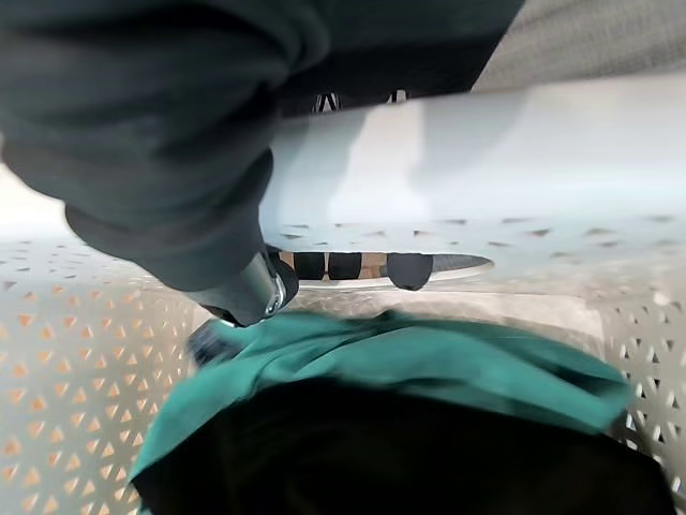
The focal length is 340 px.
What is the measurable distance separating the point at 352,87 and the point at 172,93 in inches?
1.57

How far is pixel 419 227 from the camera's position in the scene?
0.072 meters

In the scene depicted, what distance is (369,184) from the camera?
6.8 cm

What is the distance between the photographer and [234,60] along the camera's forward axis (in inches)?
1.78

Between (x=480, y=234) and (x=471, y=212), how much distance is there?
0.012 metres

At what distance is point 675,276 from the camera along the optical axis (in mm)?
119

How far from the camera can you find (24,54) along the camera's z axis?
0.036m

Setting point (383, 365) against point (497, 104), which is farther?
point (383, 365)

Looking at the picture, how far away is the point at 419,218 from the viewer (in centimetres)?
6.8

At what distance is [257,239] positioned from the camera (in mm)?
81

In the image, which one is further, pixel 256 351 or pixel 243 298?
pixel 256 351

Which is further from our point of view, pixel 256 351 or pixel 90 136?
pixel 256 351

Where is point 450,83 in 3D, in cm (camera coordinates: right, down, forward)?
(2.5, -3.9, 6.9)

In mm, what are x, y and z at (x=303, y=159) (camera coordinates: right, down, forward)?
(-5, -24, 71)

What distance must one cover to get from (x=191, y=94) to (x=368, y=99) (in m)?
0.042

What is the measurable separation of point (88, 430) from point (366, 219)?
20.1 centimetres

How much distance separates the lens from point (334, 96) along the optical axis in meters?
0.076

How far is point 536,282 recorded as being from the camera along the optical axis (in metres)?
0.155

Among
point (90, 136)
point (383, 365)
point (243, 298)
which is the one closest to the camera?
point (90, 136)

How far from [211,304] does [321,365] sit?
9.2 centimetres

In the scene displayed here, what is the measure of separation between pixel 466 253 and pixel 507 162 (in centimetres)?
4.4

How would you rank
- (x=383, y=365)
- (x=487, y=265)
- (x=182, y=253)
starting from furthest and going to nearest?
1. (x=383, y=365)
2. (x=487, y=265)
3. (x=182, y=253)

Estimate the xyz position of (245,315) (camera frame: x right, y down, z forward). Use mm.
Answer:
(-25, 13, 104)
